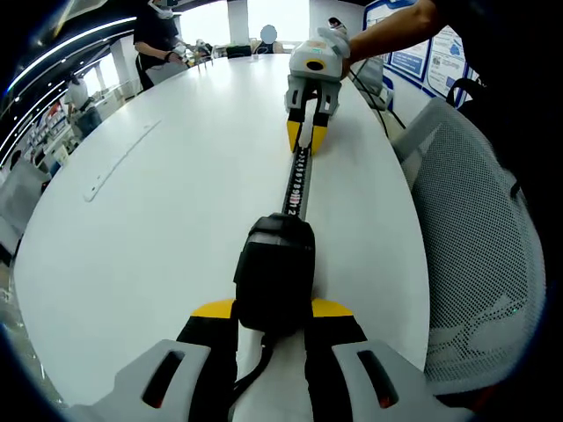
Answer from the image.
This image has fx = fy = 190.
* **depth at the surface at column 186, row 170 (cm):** 26.8
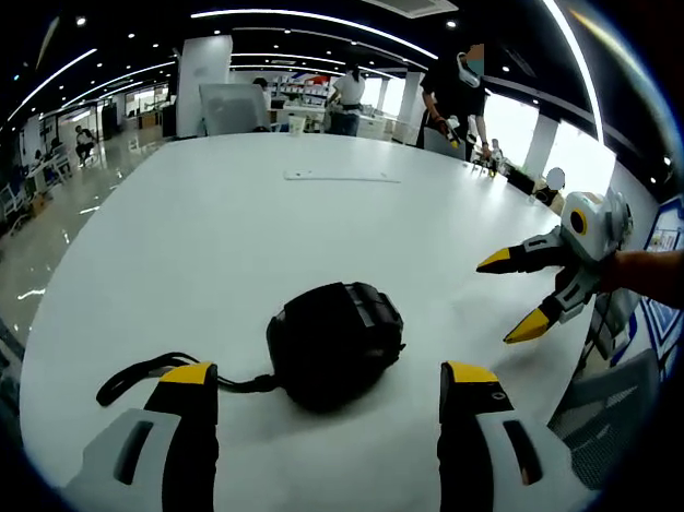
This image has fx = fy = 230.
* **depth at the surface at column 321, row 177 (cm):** 51.3
